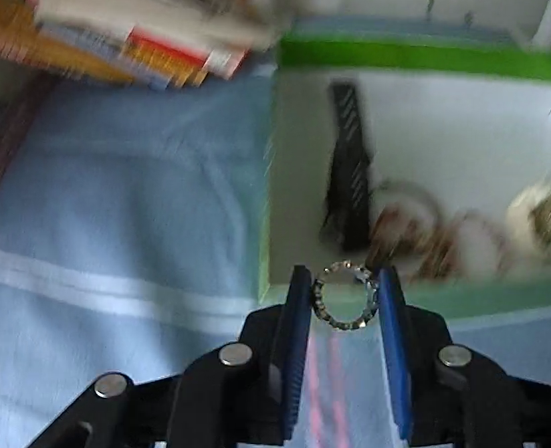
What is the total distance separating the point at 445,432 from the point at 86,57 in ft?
1.293

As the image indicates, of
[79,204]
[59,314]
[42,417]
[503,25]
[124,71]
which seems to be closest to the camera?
[42,417]

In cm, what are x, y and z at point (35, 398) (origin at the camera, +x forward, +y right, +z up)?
(22.9, -16.8, -12.2)

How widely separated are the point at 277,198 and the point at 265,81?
13.3 cm

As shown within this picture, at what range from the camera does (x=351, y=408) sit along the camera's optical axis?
0.734 ft

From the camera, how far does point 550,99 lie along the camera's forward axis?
1.027 ft

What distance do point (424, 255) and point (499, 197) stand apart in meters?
0.087

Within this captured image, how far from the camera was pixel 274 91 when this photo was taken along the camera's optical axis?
0.845ft

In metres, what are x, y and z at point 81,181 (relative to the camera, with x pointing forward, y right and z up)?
(0.315, -0.162, 0.030)

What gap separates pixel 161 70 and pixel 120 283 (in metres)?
0.194

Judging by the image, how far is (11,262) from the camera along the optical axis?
0.921 feet

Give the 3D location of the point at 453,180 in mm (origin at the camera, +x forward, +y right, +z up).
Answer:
(299, 138, 33)

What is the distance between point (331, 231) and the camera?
280 millimetres

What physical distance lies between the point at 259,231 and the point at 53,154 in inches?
8.20

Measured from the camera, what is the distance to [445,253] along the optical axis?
26.6cm

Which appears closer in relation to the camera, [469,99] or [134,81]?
[469,99]

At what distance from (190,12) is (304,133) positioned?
143mm

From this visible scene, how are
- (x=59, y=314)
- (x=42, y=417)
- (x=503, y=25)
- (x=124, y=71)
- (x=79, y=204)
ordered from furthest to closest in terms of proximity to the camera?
(x=503, y=25), (x=124, y=71), (x=79, y=204), (x=59, y=314), (x=42, y=417)

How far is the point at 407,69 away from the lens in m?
0.307

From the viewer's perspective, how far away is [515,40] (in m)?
0.415

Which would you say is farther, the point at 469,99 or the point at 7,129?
the point at 7,129

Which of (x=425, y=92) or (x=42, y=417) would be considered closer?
(x=42, y=417)

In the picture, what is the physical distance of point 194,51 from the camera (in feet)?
1.108
